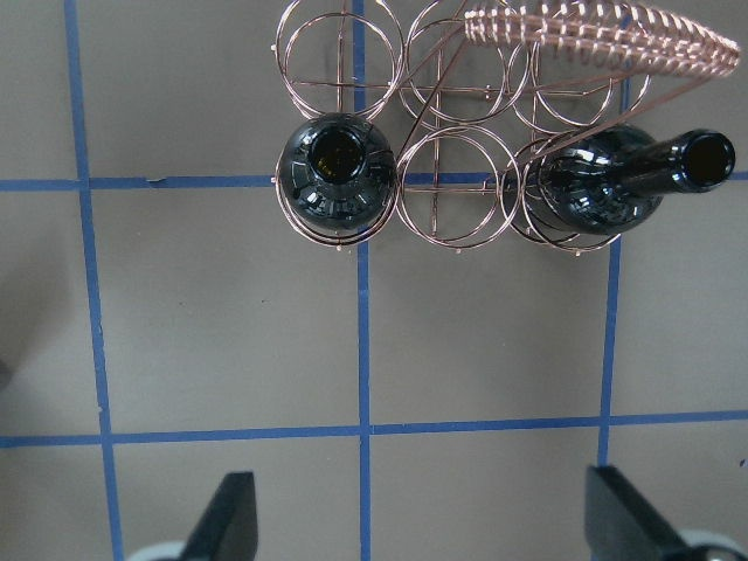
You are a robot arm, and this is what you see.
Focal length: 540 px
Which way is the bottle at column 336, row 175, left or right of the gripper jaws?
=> Easy: left.
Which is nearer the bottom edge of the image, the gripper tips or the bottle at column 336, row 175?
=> The gripper tips are nearer the bottom of the image than the bottle at column 336, row 175.
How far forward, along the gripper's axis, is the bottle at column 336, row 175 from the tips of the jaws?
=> 8.5 centimeters in the pointing direction.
